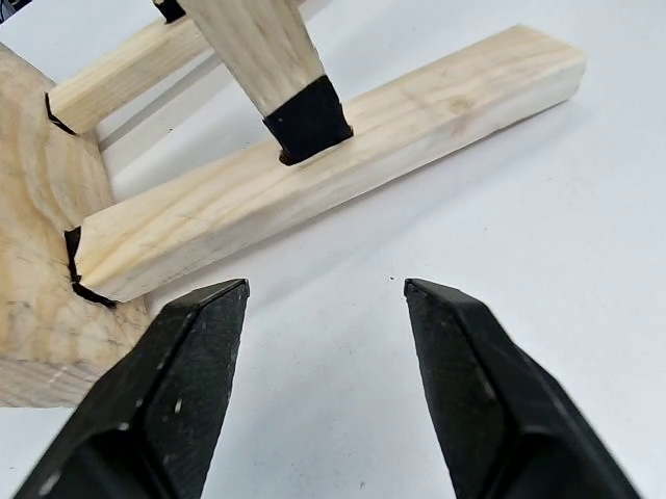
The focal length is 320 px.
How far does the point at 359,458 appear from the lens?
0.109m

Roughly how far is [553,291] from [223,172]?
5.45 inches

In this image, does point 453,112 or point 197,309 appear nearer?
point 197,309

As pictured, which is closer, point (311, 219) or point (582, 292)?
point (582, 292)

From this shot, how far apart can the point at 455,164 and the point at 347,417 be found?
0.118 m

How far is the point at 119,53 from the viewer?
7.87 inches

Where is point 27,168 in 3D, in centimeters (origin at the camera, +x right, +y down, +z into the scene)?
(-13.8, -4.6, 14.3)

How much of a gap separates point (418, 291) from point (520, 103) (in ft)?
0.350

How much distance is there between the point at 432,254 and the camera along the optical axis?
0.132m

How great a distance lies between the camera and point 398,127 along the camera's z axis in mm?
130

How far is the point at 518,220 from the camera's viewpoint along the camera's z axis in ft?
0.428

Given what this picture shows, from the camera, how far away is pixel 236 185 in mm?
130

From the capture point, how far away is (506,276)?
0.404 feet

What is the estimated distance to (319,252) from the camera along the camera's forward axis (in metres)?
0.144

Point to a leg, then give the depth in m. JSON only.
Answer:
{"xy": [343, 156], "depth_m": 0.128}

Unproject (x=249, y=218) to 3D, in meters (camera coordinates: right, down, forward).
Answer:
(-0.032, -0.020, 0.126)
